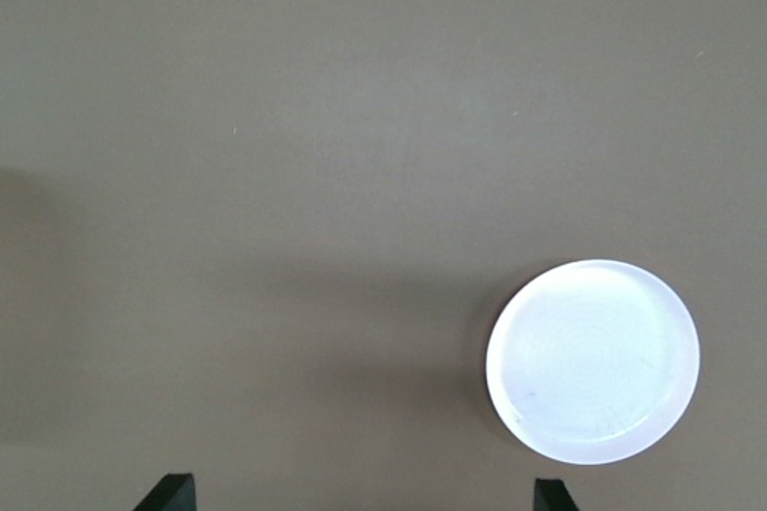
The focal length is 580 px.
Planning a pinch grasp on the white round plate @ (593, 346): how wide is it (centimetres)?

Best guess: 18.5cm.

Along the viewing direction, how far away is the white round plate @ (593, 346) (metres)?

Around 0.509m.

